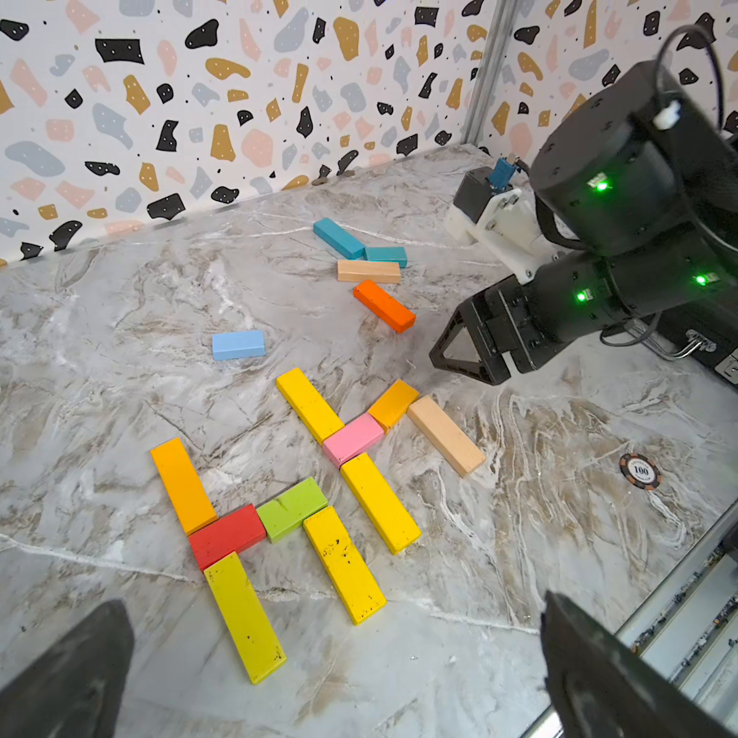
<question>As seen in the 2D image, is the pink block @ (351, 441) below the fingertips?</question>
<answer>No.</answer>
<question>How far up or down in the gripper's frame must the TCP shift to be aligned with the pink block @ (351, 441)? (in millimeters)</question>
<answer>The TCP, moving up or down in the tool frame to center on the pink block @ (351, 441), needs to go 149 mm down.</answer>
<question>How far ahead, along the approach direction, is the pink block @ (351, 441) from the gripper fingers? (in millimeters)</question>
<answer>284 mm from the fingertips.</answer>
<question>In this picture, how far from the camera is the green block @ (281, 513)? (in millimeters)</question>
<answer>Close to 372 mm.</answer>
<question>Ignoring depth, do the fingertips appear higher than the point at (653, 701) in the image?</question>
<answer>Yes.</answer>
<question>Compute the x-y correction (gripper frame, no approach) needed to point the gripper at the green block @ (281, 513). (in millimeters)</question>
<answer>The in-plane displacement from the gripper axis to the green block @ (281, 513) amounts to 47 mm left and 177 mm down.</answer>
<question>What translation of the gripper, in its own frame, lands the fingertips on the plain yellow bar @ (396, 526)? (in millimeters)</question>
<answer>Go 56 mm right, 186 mm down and 215 mm forward.</answer>
